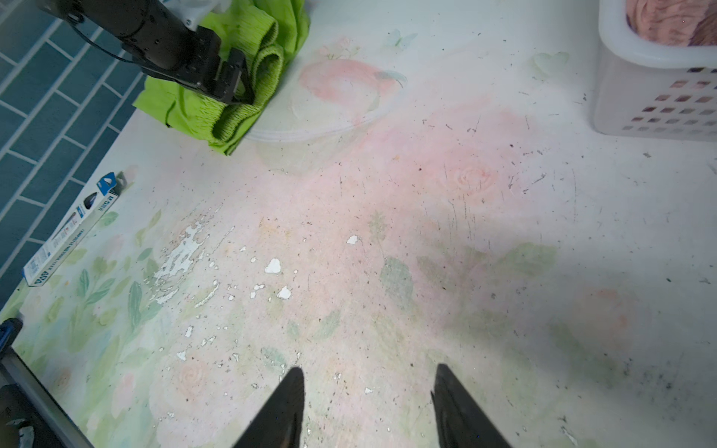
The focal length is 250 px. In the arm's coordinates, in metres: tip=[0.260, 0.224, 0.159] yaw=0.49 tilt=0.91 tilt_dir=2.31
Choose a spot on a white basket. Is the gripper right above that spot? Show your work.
White basket: at (655, 90)
Where the gripper would land: (413, 361)
Offset right in the image ≈ 0.196 m
Offset up in the image ≈ 0.171 m
Image right, in the arm's axes = (cos(yaw), sin(yaw)) = (cos(0.49), sin(0.49)) = (0.882, 0.471)
Image up, in the arm's axes = (-sin(yaw), cos(yaw)) = (-0.471, 0.882)
Move = offset right × image right + offset up × image up = 0.196 × (0.882, 0.471) + 0.171 × (-0.471, 0.882) = (0.092, 0.243) m
New position = tip + move = (0.260, 0.224) + (0.092, 0.243) = (0.352, 0.467) m
Length of the move = √(0.092² + 0.243²) = 0.260 m
Lined up (within 0.02 m)? 0.260 ≥ 0.02, so no
